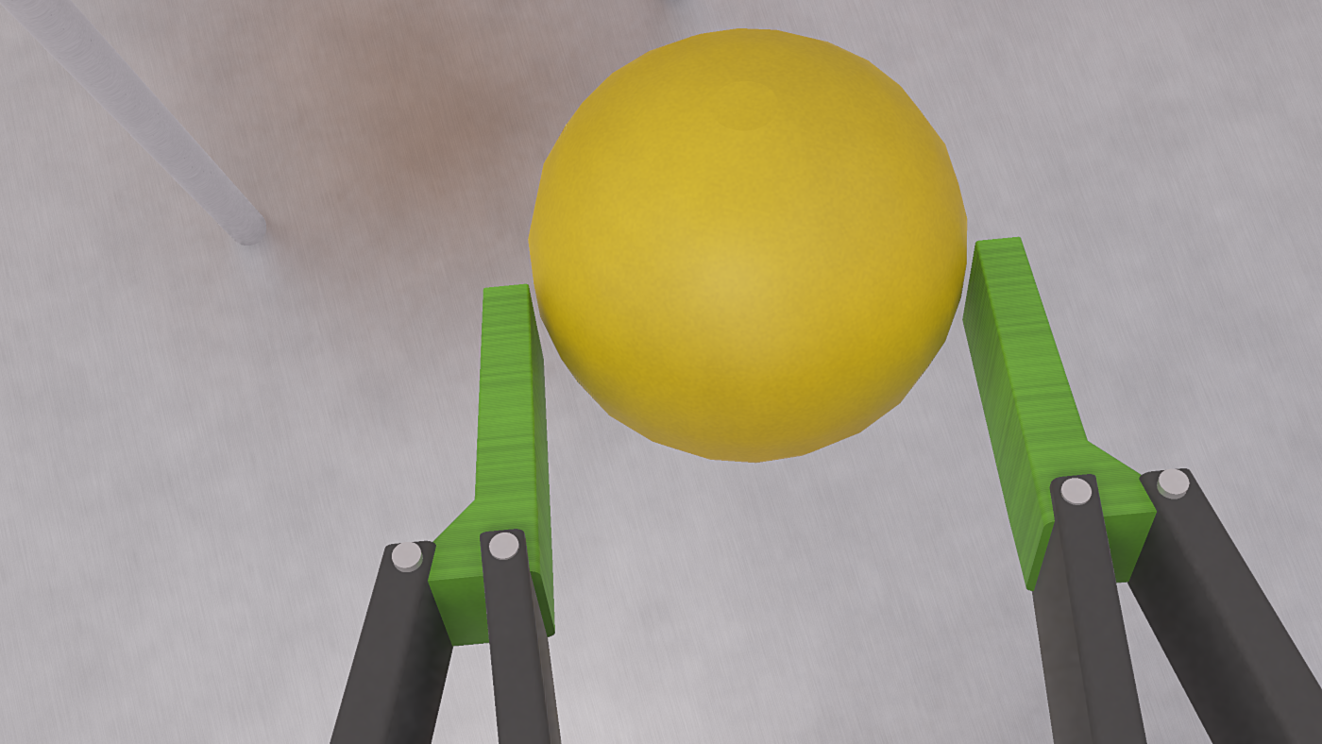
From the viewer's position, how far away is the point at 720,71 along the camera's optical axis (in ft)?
0.87

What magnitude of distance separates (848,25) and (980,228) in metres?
0.19

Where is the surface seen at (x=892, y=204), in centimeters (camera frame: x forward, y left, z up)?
(25.7, -3.7, 2.7)

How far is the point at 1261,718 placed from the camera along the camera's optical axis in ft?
0.75

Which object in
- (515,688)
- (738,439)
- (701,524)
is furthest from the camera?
(701,524)

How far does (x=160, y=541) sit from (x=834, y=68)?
1.00 meters

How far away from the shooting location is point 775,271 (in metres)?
0.25

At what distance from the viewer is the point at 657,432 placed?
276mm

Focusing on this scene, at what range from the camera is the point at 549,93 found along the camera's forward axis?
123.6 centimetres

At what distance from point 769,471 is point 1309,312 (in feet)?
1.37

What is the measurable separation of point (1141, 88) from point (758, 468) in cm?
41.7

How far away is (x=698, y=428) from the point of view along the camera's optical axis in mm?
268

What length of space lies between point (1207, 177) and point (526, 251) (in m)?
0.52

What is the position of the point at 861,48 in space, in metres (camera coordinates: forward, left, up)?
(1.237, -0.155, 0.250)

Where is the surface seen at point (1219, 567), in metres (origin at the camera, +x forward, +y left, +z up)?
(0.238, -0.083, -0.029)

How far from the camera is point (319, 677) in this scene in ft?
3.76

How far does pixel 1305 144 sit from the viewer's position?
121.1 cm

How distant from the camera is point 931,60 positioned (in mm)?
1233

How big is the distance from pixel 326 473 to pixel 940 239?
96.4 centimetres

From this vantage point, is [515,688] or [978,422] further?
[978,422]

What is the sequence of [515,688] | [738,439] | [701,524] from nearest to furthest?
1. [515,688]
2. [738,439]
3. [701,524]

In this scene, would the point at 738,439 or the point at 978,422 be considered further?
the point at 978,422
